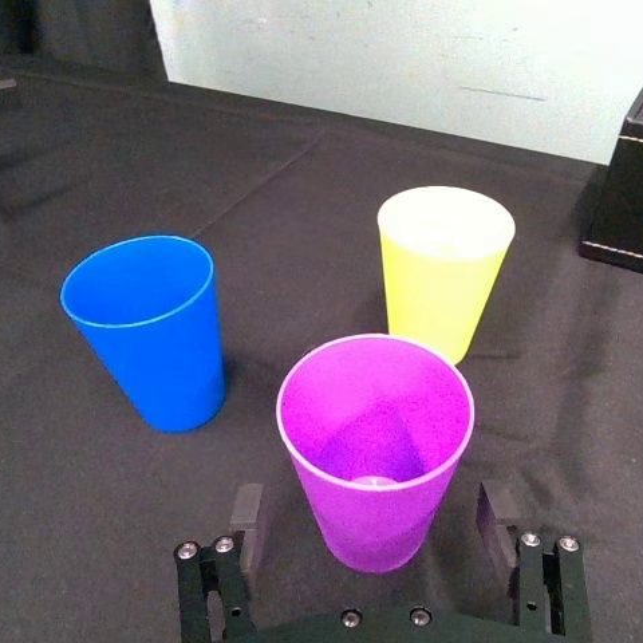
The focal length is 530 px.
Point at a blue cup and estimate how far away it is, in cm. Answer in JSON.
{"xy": [141, 300], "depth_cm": 26.2}
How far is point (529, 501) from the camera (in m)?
0.232
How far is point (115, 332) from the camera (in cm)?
20.3
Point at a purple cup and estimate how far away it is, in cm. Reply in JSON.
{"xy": [377, 411], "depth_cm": 21.3}
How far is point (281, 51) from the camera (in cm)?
85.4
